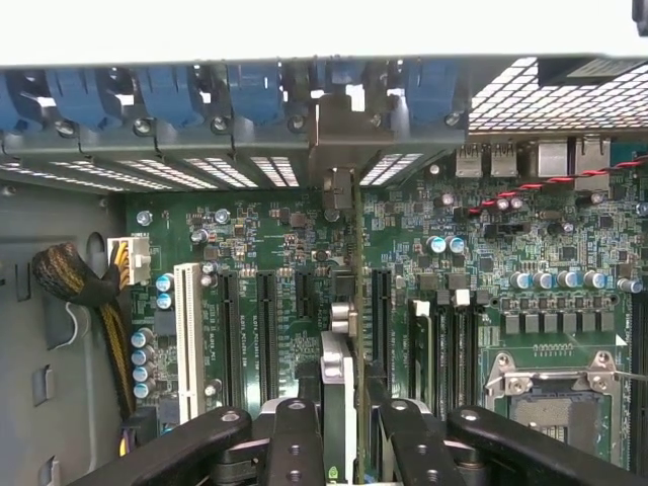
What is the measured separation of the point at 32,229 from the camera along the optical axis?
6.00 inches

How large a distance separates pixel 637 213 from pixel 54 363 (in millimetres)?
297

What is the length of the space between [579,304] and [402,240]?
4.08 inches

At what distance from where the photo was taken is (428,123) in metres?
0.10

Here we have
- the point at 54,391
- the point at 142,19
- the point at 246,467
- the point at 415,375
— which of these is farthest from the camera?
the point at 415,375

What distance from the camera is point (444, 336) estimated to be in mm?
215

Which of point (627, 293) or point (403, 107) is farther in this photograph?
point (627, 293)

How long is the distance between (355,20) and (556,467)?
0.09 meters

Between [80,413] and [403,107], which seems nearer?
[403,107]

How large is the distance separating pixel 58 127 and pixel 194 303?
0.12 m

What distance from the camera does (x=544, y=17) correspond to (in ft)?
0.21

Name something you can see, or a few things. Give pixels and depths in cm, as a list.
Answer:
- gpu [341, 394]: 12.1 cm
- empty processor socket [552, 380]: 21.6 cm
- blue slot clips [243, 91]: 9.0 cm

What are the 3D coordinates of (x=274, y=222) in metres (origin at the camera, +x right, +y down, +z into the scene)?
(-0.026, -0.014, 0.214)

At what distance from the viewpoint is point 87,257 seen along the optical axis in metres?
0.19

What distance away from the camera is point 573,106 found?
0.14m

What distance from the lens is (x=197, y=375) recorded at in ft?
0.68

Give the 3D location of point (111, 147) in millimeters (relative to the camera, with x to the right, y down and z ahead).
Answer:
(-56, -27, 104)

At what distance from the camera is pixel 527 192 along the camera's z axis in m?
0.21
